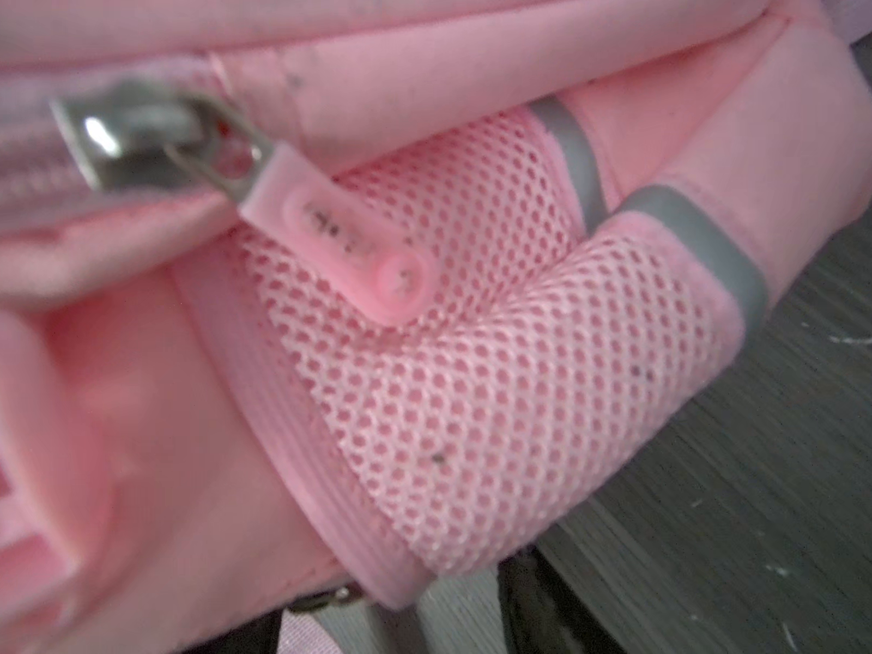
Prompt: Say how far the tool tip is from the bag @ 135,316. No need to be exact.
Response: Around 8 cm

